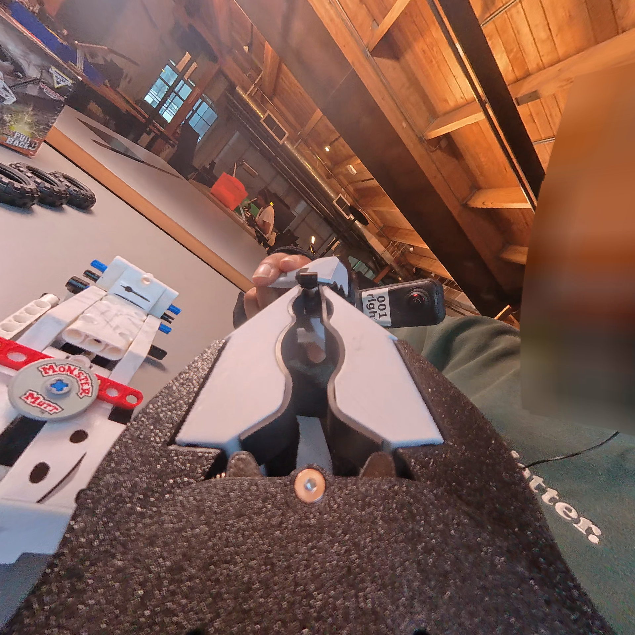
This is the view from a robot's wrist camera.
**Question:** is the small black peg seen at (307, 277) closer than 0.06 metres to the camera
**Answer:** No.

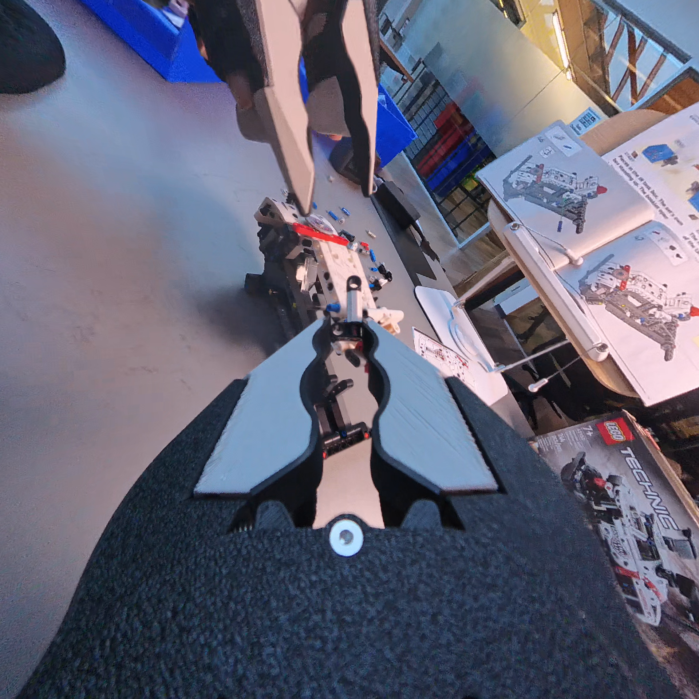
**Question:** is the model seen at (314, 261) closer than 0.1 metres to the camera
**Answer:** No.

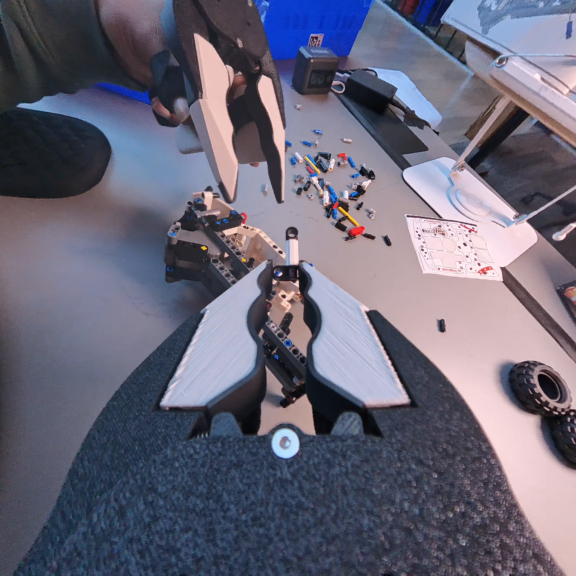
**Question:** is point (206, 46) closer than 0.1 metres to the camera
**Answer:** No.

